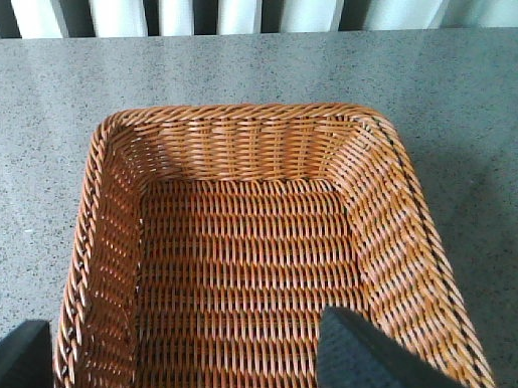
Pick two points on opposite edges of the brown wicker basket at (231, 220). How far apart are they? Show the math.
Actual span ≈ 24.3 cm
Edges: (65, 293), (458, 292)
Span in the image = √((458 - 65)² + (293 - 292)²) = 393 px
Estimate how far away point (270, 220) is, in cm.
40.8
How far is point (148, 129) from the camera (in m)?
0.41
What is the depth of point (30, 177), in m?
0.46
